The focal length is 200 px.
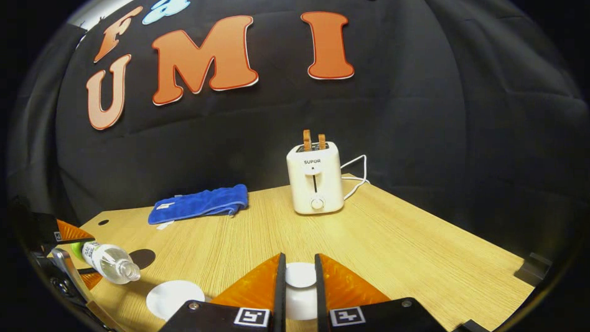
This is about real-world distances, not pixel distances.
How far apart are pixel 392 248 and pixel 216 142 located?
60.5cm

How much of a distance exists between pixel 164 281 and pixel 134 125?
0.610 m

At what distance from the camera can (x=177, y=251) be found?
0.339m

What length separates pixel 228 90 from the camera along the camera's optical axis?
581 mm

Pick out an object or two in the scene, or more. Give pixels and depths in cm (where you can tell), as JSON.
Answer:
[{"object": "teacup lid", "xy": [300, 301]}, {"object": "bench", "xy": [427, 256], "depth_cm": 22.6}, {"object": "toaster", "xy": [314, 178], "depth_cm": 44.4}, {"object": "blue cloth", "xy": [198, 203], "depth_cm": 56.9}]

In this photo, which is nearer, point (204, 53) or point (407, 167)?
point (204, 53)

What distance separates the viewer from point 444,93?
49.8 cm

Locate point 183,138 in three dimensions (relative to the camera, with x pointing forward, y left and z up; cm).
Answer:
(60.2, 37.8, 10.7)

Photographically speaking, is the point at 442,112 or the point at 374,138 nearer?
the point at 442,112

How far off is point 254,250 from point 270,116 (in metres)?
0.473

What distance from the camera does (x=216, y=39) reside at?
1.680 ft

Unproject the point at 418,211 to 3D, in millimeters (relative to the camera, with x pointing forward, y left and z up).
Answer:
(370, -272, -113)

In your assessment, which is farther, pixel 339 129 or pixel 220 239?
pixel 339 129

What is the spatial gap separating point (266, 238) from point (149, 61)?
76.6 centimetres

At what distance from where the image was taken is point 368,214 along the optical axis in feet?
1.372

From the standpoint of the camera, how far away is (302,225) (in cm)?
42.4

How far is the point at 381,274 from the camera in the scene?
0.223m

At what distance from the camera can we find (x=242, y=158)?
670 millimetres
